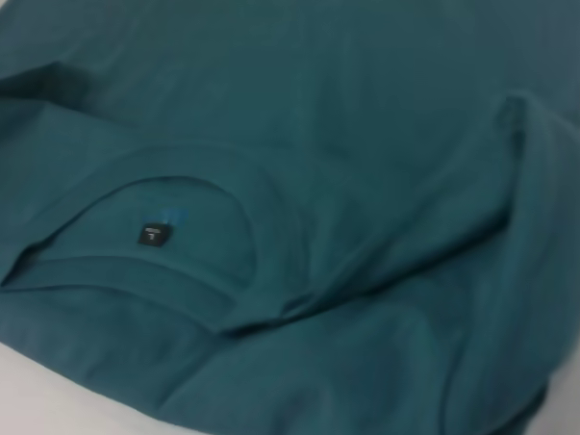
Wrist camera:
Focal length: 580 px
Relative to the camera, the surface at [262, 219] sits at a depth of 32.4 centimeters.
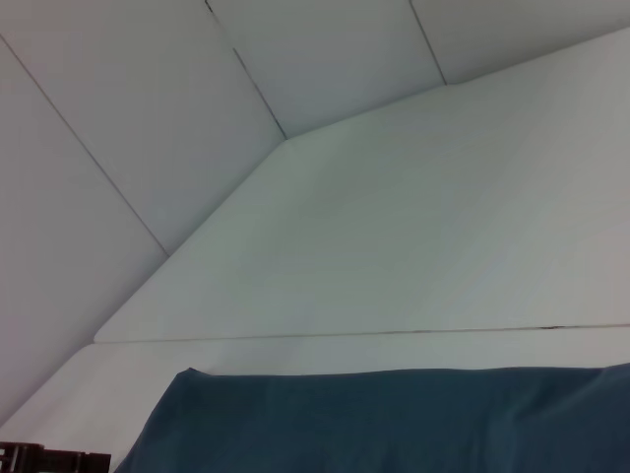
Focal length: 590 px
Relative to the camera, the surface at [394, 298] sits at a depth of 56.8 centimeters.
